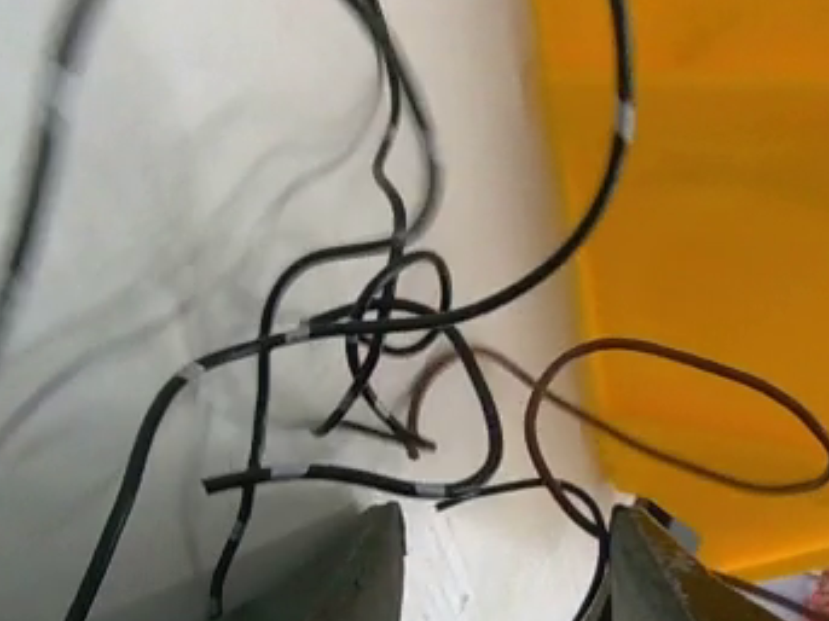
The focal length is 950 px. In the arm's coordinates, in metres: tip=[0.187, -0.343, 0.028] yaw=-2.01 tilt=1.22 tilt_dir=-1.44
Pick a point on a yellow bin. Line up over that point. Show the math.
Yellow bin: at (793, 112)
Spot straight below the gripper: (397, 505)
Error right in the image ≈ 0.050 m
Error up in the image ≈ 0.061 m
Image right, in the arm's axes = (cos(yaw), sin(yaw)) = (cos(-2.01), sin(-2.01)) = (-0.425, -0.905)
Image up, in the arm's axes = (-sin(yaw), cos(yaw)) = (0.905, -0.425)
Move = error right * image right + error up * image up = 0.050 * (-0.425, -0.905) + 0.061 * (0.905, -0.425) = (0.034, -0.071) m
Target = tip + move = (0.187, -0.343) + (0.034, -0.071) = (0.221, -0.414) m
Length of the move = sqrt(0.034^2 + (-0.071)^2) = 0.079 m
Lined up before the move (within 0.02 m)? 0.079 >= 0.02, so no
